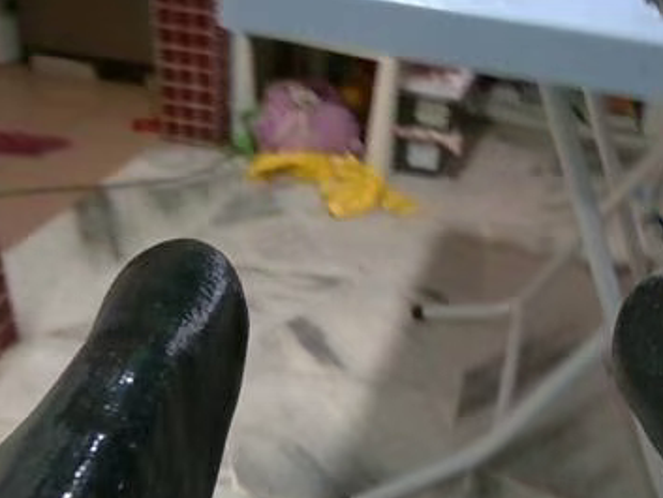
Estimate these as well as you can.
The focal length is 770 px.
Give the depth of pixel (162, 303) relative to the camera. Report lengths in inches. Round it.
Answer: The camera sees pixel (162, 303) at a depth of 3 inches.
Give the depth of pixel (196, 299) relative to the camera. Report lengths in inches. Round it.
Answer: The camera sees pixel (196, 299) at a depth of 4 inches.
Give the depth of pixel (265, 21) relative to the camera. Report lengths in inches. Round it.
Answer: The camera sees pixel (265, 21) at a depth of 24 inches.
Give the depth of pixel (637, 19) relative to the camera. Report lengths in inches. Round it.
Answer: The camera sees pixel (637, 19) at a depth of 21 inches.
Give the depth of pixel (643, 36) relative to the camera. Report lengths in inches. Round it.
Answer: The camera sees pixel (643, 36) at a depth of 20 inches.
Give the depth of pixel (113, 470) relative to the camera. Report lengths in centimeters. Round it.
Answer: The depth of pixel (113, 470) is 6 centimeters.
